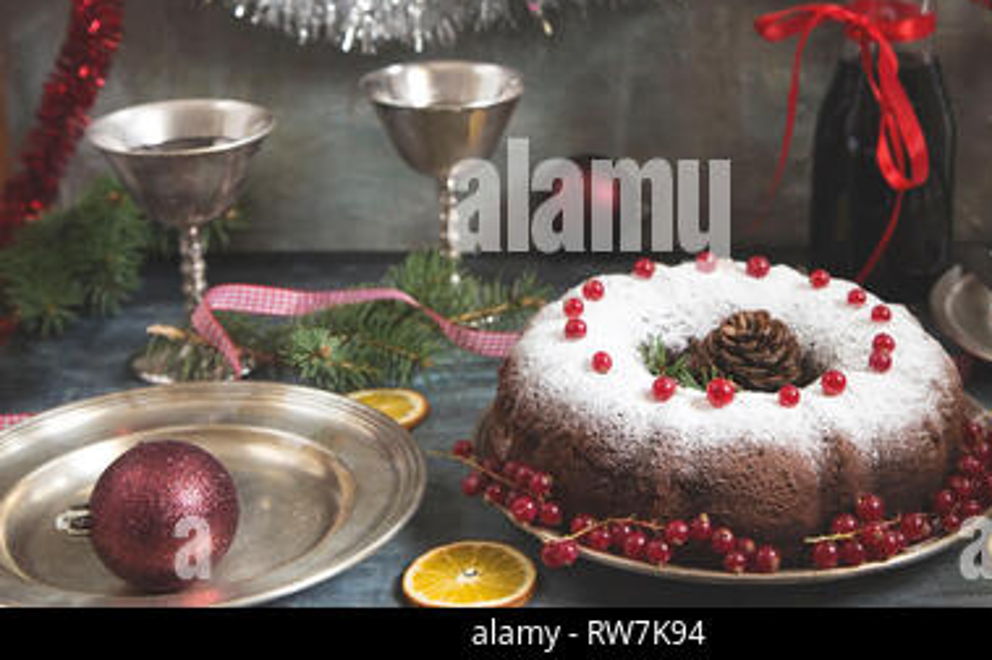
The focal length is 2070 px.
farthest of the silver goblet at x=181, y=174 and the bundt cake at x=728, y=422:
The silver goblet.
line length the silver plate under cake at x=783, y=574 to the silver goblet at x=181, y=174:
429 millimetres.
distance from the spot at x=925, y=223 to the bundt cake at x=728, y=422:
339 millimetres.
